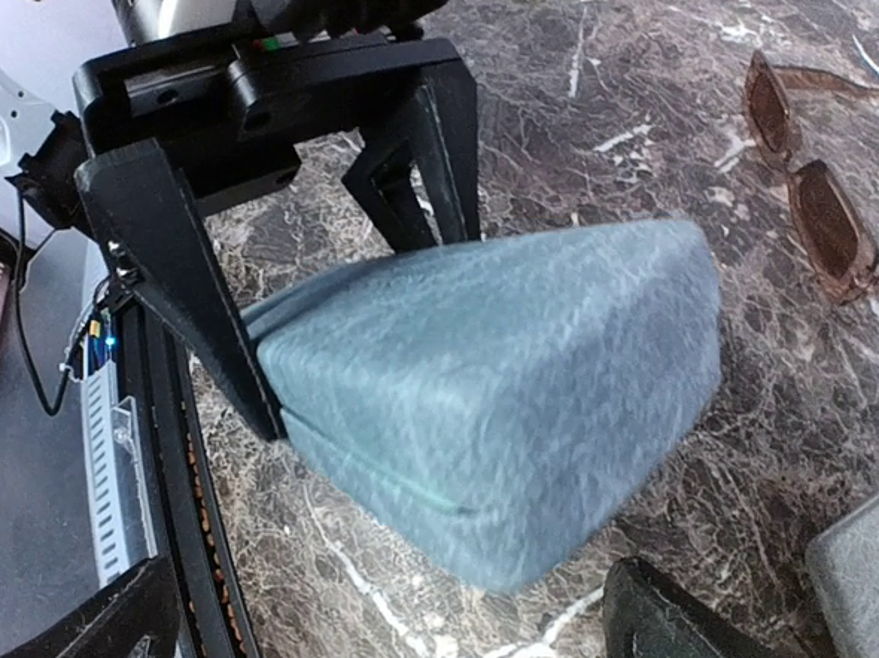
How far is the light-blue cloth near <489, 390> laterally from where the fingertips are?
Right by 11 millimetres

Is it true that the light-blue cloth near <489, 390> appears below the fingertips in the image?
No

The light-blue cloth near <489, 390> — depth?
Around 55 millimetres

